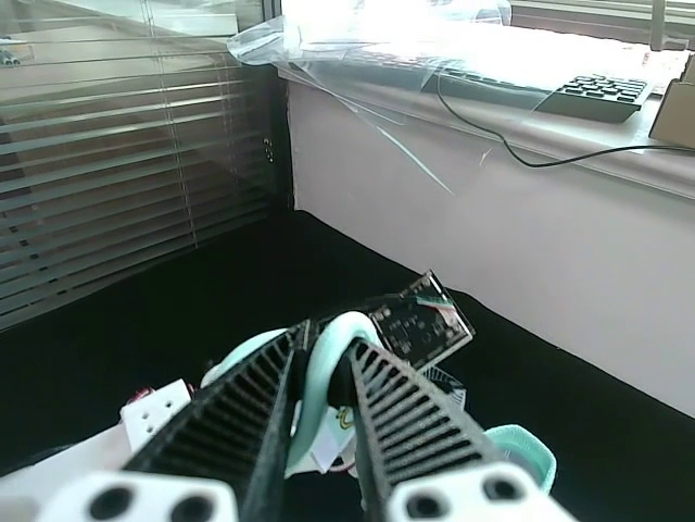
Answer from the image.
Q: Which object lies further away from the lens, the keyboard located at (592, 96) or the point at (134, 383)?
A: The point at (134, 383).
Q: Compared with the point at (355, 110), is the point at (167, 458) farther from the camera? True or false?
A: False.
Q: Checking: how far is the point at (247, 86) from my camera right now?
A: 0.774 m.
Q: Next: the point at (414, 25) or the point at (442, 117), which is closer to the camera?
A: The point at (442, 117).
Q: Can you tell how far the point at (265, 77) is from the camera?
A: 0.783 m.
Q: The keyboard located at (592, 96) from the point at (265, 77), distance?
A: 0.491 m.
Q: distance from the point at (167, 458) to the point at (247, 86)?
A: 0.760 m.
